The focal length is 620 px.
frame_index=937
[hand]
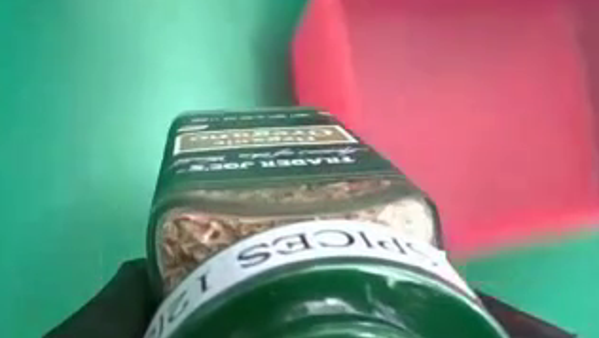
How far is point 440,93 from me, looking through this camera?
0.340 m
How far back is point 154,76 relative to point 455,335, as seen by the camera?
0.222 m
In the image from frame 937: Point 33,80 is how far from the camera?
0.270 m
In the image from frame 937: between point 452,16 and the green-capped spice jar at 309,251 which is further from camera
point 452,16
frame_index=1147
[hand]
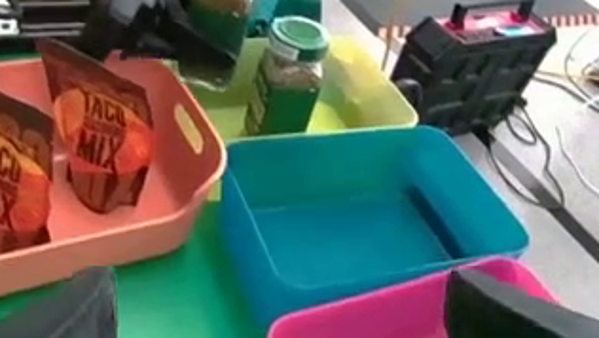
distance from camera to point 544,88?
2.871 m
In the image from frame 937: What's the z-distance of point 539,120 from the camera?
0.359 m
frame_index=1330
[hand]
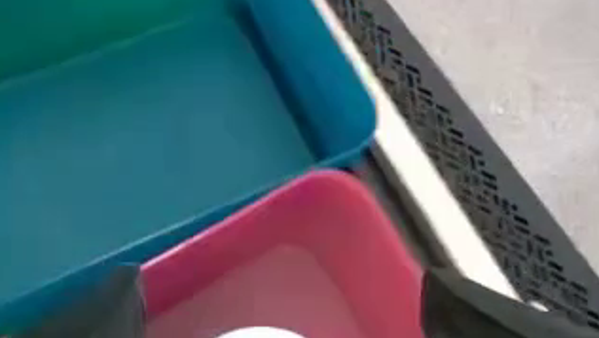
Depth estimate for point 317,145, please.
0.307 m
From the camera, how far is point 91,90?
0.306 m
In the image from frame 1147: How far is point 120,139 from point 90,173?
0.039 m
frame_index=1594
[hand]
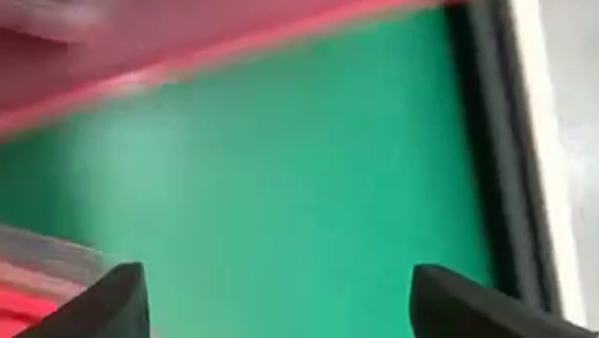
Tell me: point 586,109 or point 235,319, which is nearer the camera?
point 235,319
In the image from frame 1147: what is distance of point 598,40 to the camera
3.400 m
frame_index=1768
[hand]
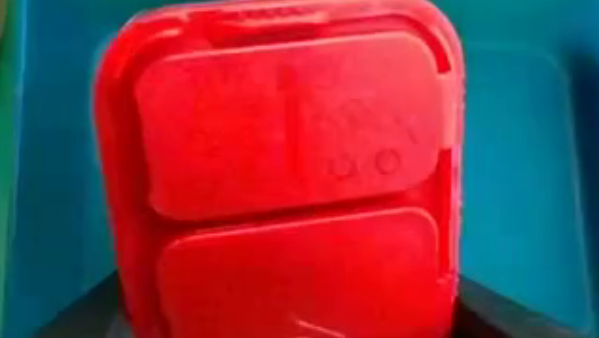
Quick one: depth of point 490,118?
0.235 m
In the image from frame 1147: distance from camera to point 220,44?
0.441 m
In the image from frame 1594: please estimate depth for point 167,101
0.223 m
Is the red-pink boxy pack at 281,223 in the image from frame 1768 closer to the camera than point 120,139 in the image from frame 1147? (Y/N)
Y
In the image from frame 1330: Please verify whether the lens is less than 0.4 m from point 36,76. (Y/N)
Y
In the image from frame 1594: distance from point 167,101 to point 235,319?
0.090 m
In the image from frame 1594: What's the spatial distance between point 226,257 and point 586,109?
1.421 m
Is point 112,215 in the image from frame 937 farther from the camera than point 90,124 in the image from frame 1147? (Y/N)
N
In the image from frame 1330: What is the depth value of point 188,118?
0.310 m
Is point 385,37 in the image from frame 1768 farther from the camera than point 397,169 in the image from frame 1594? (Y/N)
N
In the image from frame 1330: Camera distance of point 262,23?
0.321 m
